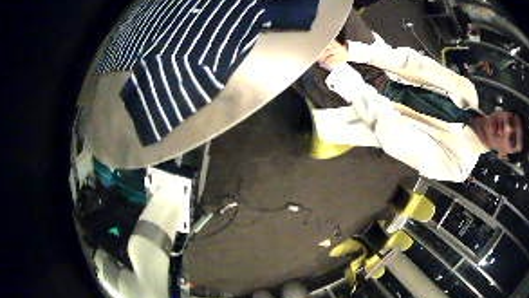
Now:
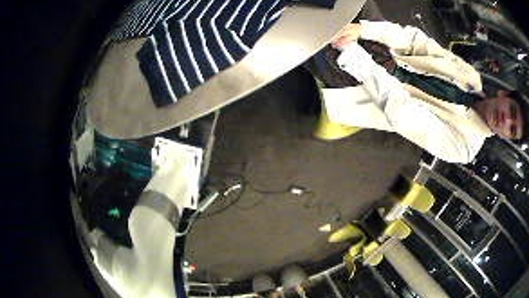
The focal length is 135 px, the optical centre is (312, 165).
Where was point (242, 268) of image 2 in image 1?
[242, 283]
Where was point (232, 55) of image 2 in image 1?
[207, 92]
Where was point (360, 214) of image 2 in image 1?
[360, 228]
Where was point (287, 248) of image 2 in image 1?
[287, 264]
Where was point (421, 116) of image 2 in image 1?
[413, 136]
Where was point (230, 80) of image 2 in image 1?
[208, 117]
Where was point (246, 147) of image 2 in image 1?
[241, 165]
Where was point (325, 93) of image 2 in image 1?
[316, 114]
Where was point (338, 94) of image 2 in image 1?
[328, 115]
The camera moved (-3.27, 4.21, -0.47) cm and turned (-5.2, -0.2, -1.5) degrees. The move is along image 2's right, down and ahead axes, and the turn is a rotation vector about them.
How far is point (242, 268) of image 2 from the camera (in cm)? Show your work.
Same point in image 1: (242, 283)
Lens distortion: too large to triangulate
Depth ~ 176.9 cm
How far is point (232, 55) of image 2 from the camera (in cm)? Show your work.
Same point in image 1: (207, 92)
Lens distortion: too large to triangulate
Depth ~ 15.6 cm
